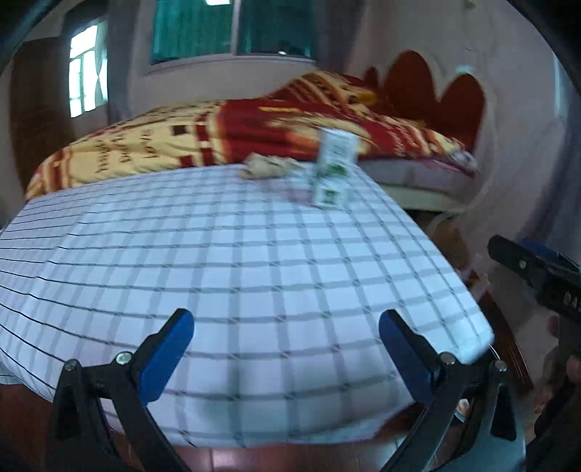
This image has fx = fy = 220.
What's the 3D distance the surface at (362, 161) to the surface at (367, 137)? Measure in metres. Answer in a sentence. The real-world distance between the surface at (362, 161) and the surface at (367, 137) is approximately 0.076 metres.
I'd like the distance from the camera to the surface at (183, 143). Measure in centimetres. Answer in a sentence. In this image, the depth of the surface at (183, 143) is roughly 49.8 centimetres.
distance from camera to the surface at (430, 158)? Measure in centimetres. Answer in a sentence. The surface at (430, 158) lies at roughly 64.3 centimetres from the camera.
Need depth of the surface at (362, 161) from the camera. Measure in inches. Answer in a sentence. From the lens, the surface at (362, 161) is about 24.2 inches away.
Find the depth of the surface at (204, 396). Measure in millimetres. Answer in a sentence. The range from the camera to the surface at (204, 396) is 143 millimetres.
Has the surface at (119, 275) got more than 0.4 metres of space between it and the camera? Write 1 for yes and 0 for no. 0
